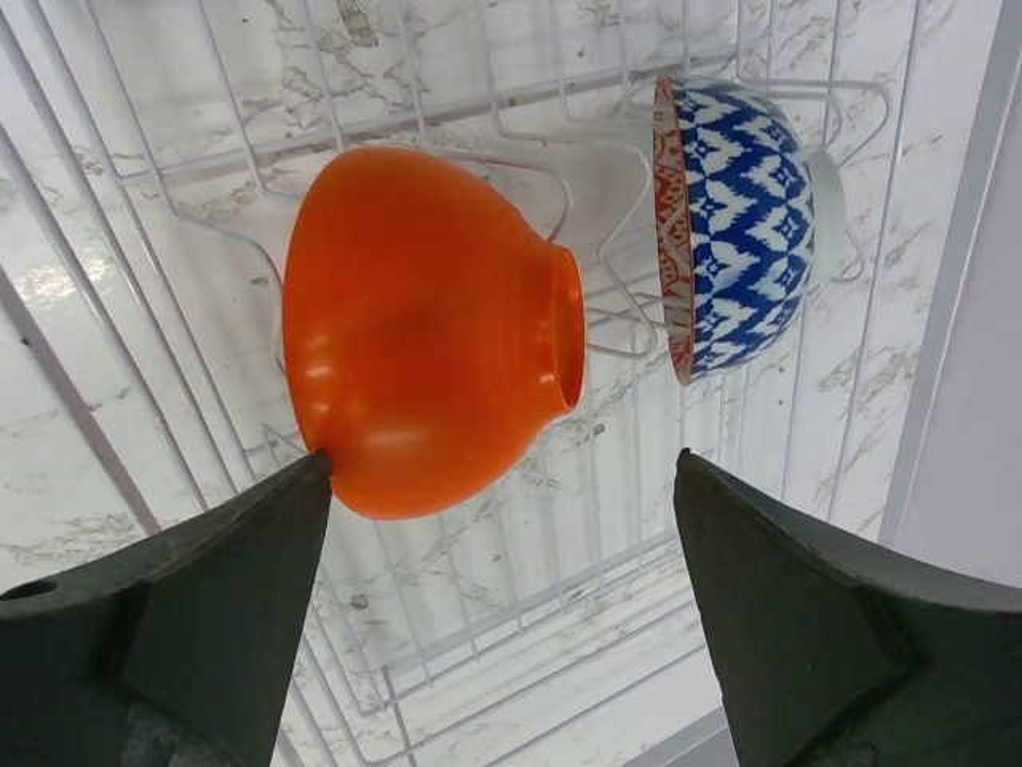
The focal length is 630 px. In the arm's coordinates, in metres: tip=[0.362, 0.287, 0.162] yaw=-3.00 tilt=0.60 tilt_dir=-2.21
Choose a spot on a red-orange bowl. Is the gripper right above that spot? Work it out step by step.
Red-orange bowl: at (423, 328)
Spot straight below the gripper: (470, 437)
Offset right in the image ~ -0.009 m
Offset up in the image ~ 0.030 m
Image right, in the arm's axes = (cos(yaw), sin(yaw)) = (cos(-3.00), sin(-3.00)) = (-0.990, -0.141)
Image up, in the arm's axes = (-sin(yaw), cos(yaw)) = (0.141, -0.990)
Move = offset right * image right + offset up * image up = -0.009 * (-0.990, -0.141) + 0.030 * (0.141, -0.990) = (0.013, -0.028) m
Goal = tip + move = (0.362, 0.287) + (0.013, -0.028) = (0.375, 0.259) m
Distance to move = sqrt(0.013**2 + (-0.028)**2) = 0.031 m
Lined up (within 0.02 m)? 0.031 >= 0.02, so no
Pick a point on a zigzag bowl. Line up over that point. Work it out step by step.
Zigzag bowl: at (733, 224)
Spot straight below the gripper: (470, 437)
Offset right in the image ~ 0.091 m
Offset up in the image ~ 0.046 m
Image right, in the arm's axes = (cos(yaw), sin(yaw)) = (cos(-3.00), sin(-3.00)) = (-0.990, -0.141)
Image up, in the arm's axes = (-sin(yaw), cos(yaw)) = (0.141, -0.990)
Move = offset right * image right + offset up * image up = 0.091 * (-0.990, -0.141) + 0.046 * (0.141, -0.990) = (-0.084, -0.058) m
Goal = tip + move = (0.362, 0.287) + (-0.084, -0.058) = (0.278, 0.229) m
Distance to move = sqrt((-0.084)**2 + (-0.058)**2) = 0.102 m
Lined up before the move (within 0.02 m)? 0.102 >= 0.02, so no
